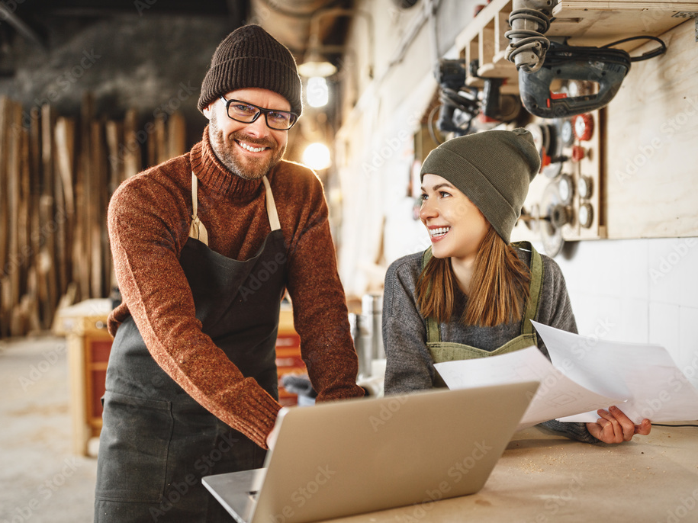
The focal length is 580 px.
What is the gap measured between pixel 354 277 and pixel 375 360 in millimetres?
3860

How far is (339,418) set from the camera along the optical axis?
0.77m

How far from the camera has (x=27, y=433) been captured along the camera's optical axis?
4063 mm

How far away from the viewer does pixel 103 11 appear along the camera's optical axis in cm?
779

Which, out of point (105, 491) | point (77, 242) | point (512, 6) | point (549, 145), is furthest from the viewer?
point (77, 242)

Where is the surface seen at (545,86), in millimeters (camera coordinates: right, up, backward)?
(572, 508, -1692)

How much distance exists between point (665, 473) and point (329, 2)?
17.6ft

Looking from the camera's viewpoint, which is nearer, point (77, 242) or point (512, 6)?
point (512, 6)

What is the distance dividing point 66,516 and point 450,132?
2670mm

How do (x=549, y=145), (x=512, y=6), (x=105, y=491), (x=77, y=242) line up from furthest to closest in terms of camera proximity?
(x=77, y=242) → (x=549, y=145) → (x=512, y=6) → (x=105, y=491)

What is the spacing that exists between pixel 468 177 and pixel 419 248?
2525mm

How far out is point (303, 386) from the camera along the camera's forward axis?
266 centimetres

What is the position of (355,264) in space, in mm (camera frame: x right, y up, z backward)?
(76, -38, -6461)

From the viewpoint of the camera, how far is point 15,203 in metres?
7.49

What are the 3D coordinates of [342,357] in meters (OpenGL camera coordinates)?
(-0.02, -0.23, -1.43)

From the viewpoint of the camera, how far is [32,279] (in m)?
7.52

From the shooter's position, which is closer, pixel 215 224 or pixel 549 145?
pixel 215 224

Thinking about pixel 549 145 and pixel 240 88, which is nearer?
pixel 240 88

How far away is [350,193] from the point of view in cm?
716

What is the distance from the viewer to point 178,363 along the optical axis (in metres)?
1.16

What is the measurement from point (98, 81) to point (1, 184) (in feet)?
6.25

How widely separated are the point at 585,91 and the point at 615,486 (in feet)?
4.29

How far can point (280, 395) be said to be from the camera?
3978mm
